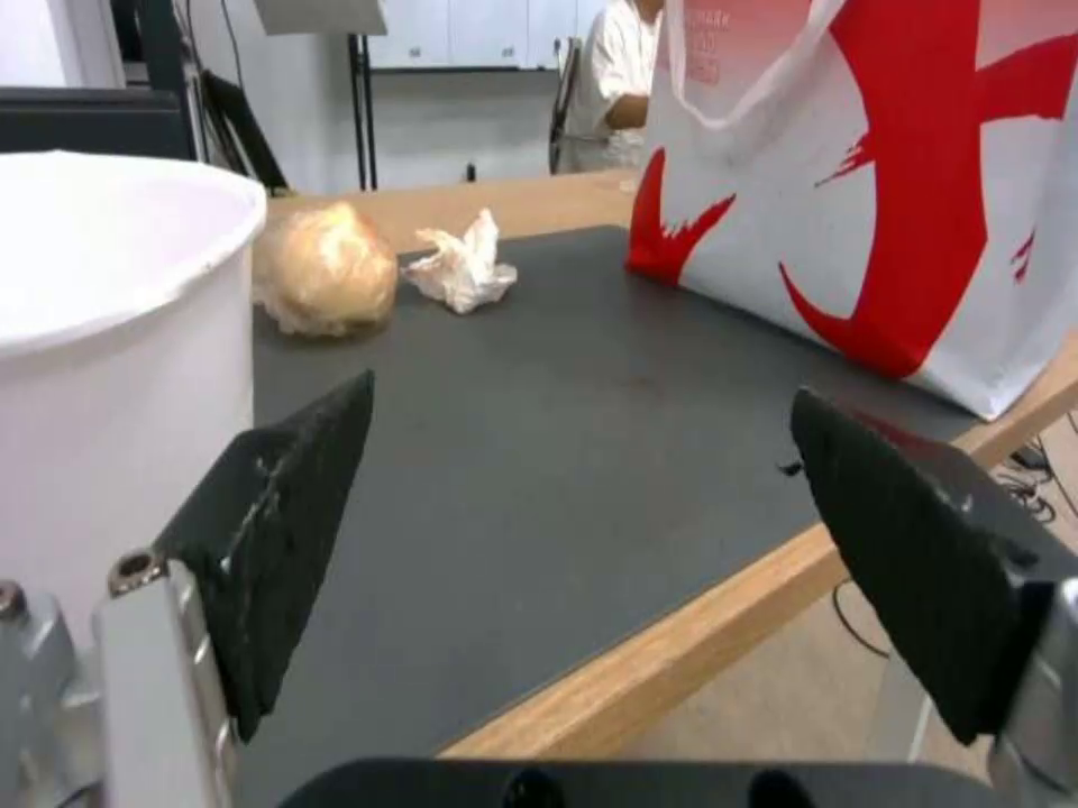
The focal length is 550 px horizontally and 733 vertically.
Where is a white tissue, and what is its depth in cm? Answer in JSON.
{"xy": [462, 276], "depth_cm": 39.8}
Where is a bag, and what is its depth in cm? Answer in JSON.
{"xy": [859, 181], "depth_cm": 31.9}
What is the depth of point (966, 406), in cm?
33.0
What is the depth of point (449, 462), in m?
0.266
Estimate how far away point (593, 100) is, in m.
2.135
